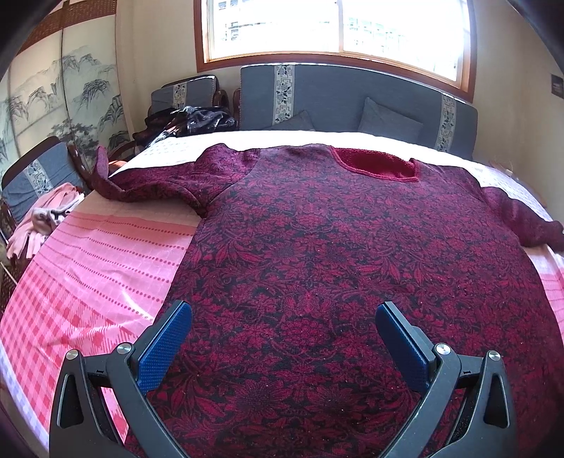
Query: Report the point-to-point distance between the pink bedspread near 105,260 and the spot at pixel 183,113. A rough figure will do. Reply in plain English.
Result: Roughly 94cm.
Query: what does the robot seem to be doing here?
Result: it looks like it's handling or spreading out a long-sleeved garment laid on a bed.
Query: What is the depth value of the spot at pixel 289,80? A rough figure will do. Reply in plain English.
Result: 102cm.
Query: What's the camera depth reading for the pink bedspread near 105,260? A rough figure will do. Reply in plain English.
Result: 19cm.
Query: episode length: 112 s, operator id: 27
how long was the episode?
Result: the episode was 112 s long.
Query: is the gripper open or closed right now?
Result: the grippers look open, with their fingers spread apart.
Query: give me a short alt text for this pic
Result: dark red patterned top laid out on a bed
